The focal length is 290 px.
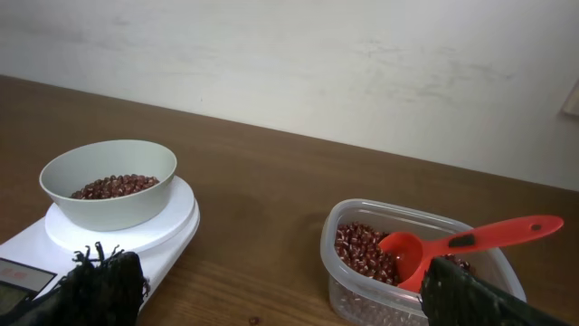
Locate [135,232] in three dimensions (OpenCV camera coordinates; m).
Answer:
(-0.147, 0.068, 0.283)

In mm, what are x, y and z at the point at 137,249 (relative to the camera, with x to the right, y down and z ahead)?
(-141, 83, 276)

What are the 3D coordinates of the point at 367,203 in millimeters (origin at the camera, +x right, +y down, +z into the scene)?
(85, 43, 309)

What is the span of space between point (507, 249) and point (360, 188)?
0.21 metres

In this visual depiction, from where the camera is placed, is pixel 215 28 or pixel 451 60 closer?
pixel 451 60

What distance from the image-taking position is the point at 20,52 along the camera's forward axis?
731 mm

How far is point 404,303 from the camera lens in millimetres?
214

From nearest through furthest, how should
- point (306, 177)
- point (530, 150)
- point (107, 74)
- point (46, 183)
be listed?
1. point (46, 183)
2. point (306, 177)
3. point (530, 150)
4. point (107, 74)

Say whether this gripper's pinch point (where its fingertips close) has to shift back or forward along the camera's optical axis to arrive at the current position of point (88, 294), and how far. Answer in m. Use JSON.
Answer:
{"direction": "back", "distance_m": 0.025}

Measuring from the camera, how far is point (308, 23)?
539 mm

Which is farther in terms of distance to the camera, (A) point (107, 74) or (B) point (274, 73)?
(A) point (107, 74)

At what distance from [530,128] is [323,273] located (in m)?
0.48

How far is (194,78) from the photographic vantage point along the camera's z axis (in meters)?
0.64

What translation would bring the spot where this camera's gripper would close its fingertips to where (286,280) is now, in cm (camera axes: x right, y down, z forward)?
(0.0, 8.7, 20.7)

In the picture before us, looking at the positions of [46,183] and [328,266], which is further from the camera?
[46,183]

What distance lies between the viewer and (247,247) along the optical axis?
335 mm

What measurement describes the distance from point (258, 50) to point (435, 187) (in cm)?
41.9

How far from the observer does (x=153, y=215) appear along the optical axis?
11.77 inches

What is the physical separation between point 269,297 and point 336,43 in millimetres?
449

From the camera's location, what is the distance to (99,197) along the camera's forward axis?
0.31 meters

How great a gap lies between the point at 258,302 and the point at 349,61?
0.45 meters

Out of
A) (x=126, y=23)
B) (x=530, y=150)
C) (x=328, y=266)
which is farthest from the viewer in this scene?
(x=126, y=23)

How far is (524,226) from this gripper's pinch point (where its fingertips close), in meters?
0.18

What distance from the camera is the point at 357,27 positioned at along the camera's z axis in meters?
0.52

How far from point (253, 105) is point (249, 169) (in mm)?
204

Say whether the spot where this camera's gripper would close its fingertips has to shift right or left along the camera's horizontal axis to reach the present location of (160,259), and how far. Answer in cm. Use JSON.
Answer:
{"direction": "left", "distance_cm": 12.1}

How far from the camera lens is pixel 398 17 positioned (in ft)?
1.63
